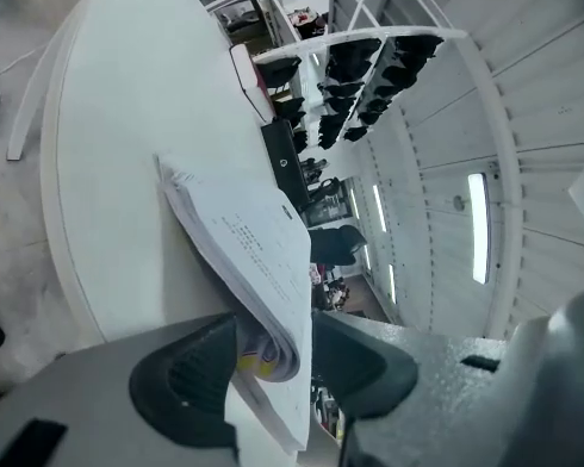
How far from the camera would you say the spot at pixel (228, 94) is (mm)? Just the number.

249

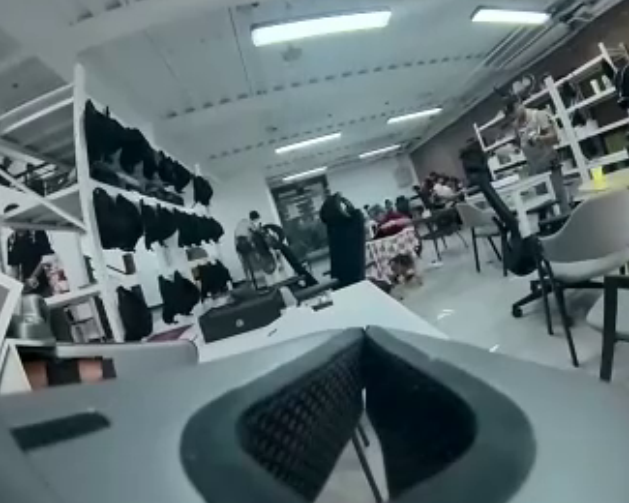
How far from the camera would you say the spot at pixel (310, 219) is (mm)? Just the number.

4753

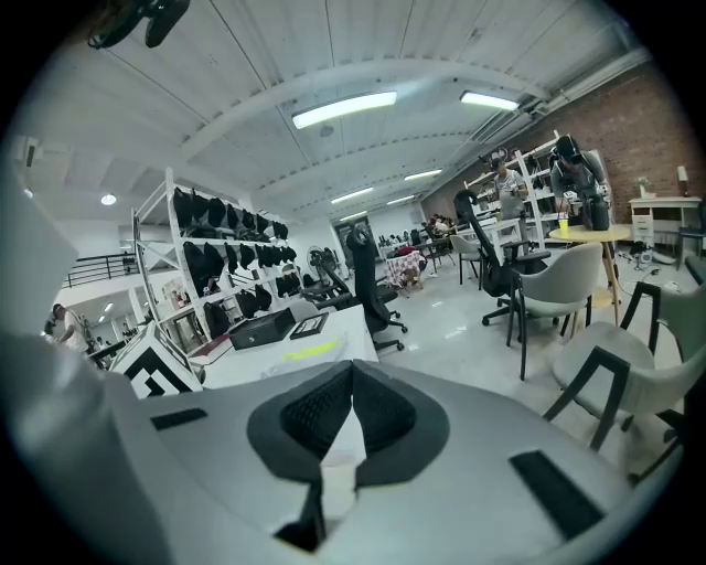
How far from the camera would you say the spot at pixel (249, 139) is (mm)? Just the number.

1593

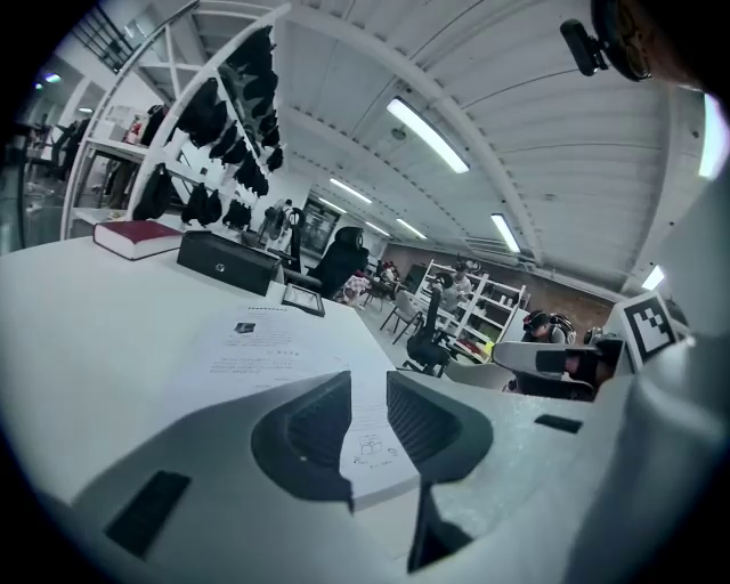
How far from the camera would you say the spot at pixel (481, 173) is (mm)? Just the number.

1929

